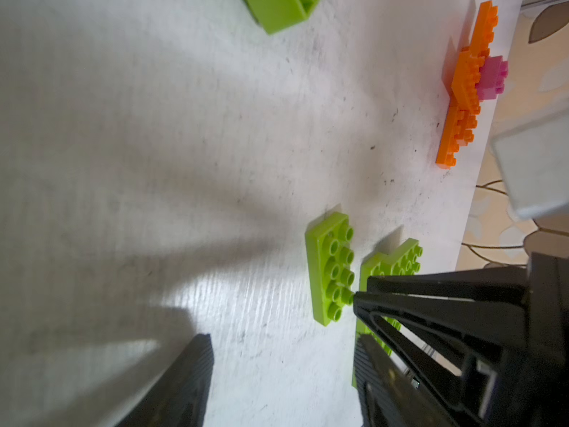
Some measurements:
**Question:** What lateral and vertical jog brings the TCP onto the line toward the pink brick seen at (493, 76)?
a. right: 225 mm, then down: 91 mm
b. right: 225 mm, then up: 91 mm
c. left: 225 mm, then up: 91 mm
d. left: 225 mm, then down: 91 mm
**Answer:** b

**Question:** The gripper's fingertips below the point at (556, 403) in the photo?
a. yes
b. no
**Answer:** b

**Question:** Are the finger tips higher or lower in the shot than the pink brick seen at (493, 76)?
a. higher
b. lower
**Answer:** b

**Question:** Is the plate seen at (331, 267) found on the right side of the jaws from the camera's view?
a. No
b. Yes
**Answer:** b

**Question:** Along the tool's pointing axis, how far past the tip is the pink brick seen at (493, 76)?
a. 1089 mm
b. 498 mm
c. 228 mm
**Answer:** c

